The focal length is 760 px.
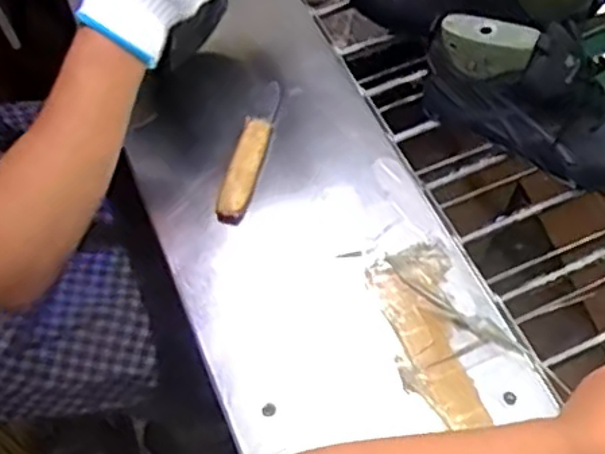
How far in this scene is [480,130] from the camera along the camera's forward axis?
728 mm

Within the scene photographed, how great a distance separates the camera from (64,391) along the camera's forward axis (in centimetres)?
83.9

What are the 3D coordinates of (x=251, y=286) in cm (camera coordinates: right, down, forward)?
(-4.3, 5.4, 66.5)

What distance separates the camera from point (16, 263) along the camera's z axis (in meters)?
0.60

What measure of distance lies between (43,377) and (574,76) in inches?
24.33

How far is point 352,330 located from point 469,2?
40.4 cm

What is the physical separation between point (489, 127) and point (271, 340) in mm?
295

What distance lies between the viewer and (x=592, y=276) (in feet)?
3.58

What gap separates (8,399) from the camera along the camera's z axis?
2.704 feet

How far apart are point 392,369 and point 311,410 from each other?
0.238 ft

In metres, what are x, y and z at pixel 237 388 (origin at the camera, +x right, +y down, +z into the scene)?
(-0.051, 0.132, 0.610)

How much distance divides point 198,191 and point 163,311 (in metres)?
0.21

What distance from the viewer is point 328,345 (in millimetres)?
622

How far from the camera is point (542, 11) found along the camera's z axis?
798 mm

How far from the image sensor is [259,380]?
0.61 m

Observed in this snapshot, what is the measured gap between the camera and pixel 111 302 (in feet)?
2.90

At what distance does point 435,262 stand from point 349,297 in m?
0.08

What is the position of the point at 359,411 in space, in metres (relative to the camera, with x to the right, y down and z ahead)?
(0.045, 0.146, 0.584)
